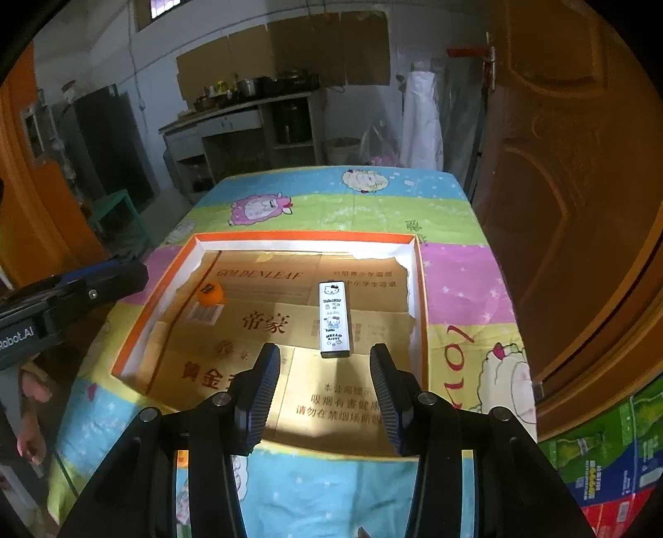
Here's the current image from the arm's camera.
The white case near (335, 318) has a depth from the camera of 0.230 m.
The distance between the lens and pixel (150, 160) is 2.075 m.
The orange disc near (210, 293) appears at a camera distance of 0.265 m.
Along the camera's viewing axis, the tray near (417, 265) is 0.253 m out.
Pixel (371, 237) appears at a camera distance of 0.286 m.
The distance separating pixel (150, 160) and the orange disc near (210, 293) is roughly 2.894 m.
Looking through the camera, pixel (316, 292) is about 0.270 m away.
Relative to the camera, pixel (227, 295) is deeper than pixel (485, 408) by 0.111 m.
